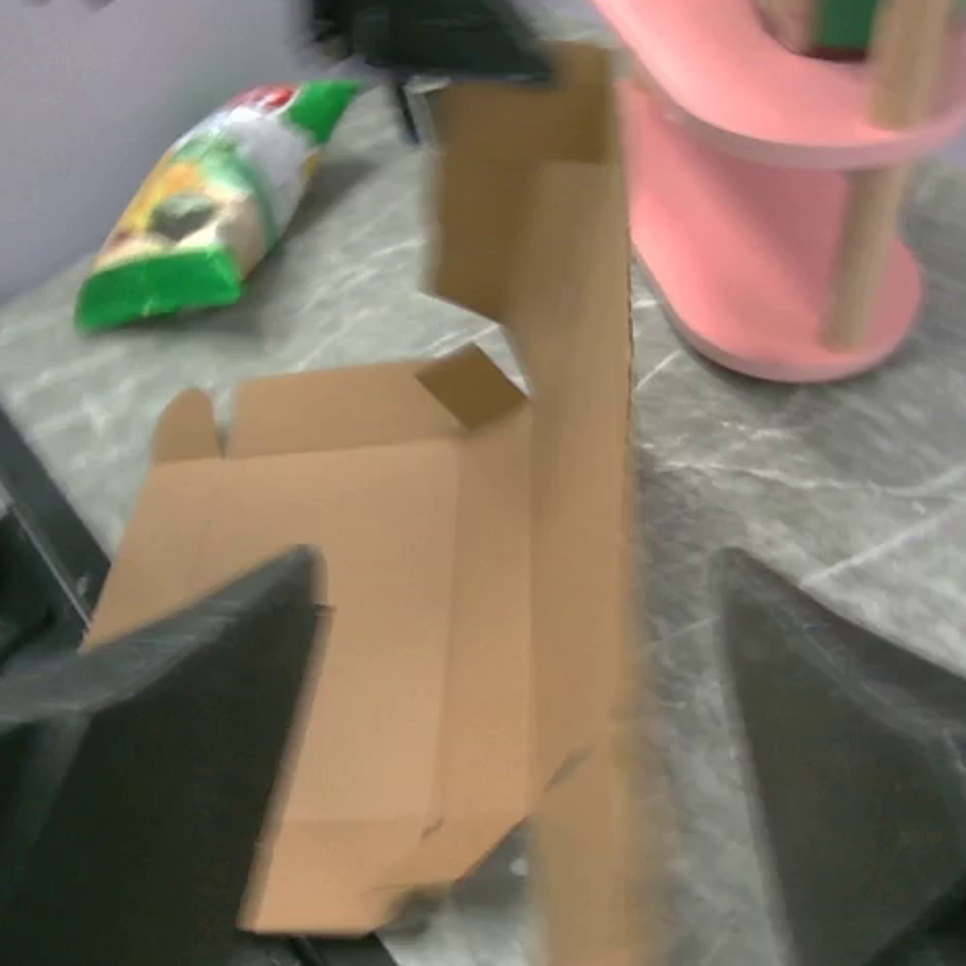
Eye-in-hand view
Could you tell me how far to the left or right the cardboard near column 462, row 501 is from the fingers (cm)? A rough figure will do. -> Left: 5 cm
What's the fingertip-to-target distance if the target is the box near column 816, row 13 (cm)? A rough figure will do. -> Roughly 41 cm
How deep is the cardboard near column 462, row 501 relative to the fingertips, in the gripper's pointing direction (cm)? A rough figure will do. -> Roughly 25 cm
